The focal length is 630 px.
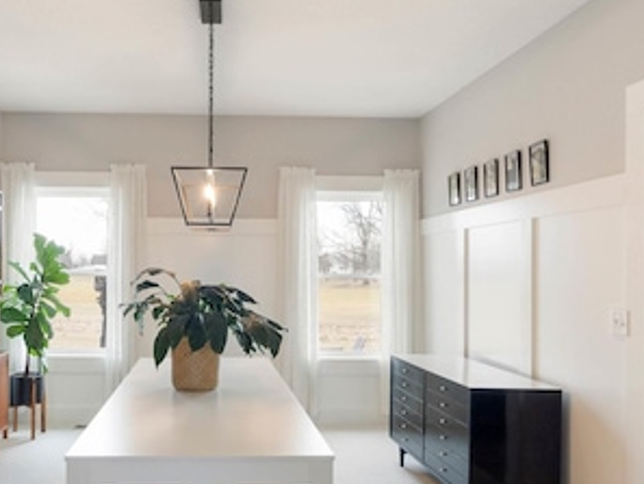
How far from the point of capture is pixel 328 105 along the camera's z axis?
18.3 feet

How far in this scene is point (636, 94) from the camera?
3.18 meters

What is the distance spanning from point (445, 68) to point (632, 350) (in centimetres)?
238

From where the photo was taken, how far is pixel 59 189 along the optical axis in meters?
5.48

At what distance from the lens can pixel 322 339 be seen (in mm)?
5974

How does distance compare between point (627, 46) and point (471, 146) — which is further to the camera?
point (471, 146)

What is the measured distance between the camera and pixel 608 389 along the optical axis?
10.9 feet

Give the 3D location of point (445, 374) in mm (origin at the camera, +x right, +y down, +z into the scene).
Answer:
(743, 835, 4070)

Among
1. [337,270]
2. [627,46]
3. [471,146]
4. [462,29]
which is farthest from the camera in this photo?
[337,270]

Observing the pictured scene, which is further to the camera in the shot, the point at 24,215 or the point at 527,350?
the point at 24,215

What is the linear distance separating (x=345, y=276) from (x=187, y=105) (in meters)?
2.16

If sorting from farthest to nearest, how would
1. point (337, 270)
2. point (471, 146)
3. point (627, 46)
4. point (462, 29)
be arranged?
point (337, 270) > point (471, 146) > point (462, 29) > point (627, 46)

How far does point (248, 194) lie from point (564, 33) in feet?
9.48

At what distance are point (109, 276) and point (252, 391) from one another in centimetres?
294

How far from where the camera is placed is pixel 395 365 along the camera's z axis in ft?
16.0

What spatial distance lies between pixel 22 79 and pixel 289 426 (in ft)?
11.8

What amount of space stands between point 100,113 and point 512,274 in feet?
12.1

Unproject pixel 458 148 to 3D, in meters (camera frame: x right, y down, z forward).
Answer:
(1.03, -0.72, 5.31)

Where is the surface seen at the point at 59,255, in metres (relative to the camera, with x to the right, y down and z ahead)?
(-2.33, 0.11, 5.32)

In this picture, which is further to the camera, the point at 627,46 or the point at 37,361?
the point at 37,361

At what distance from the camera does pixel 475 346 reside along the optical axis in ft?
15.9

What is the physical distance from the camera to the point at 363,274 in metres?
6.15

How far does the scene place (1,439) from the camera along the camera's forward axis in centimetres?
470
